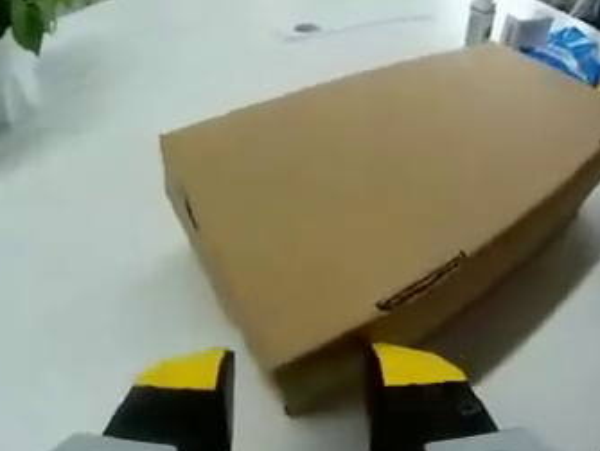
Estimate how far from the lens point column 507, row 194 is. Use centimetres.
14.9 cm.
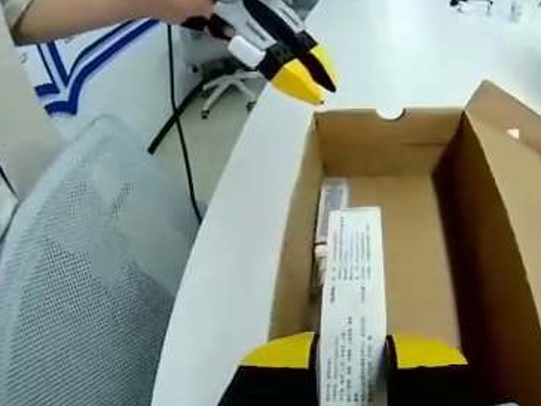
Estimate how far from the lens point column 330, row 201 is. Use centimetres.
29.5 cm.
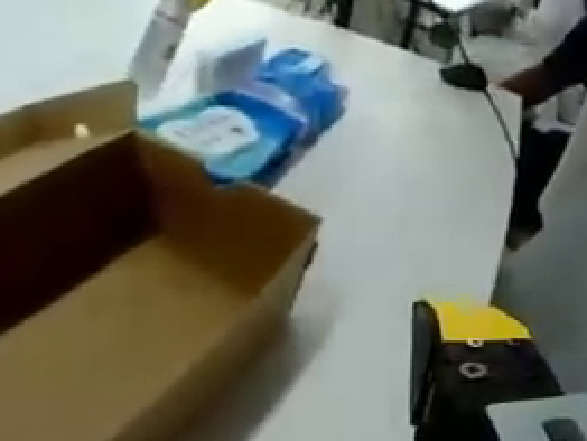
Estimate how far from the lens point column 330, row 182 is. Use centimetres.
48.3 cm.
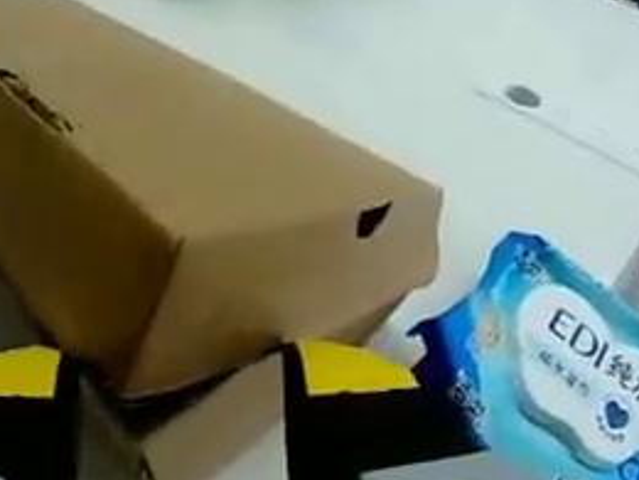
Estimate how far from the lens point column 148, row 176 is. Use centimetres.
9.7 cm.
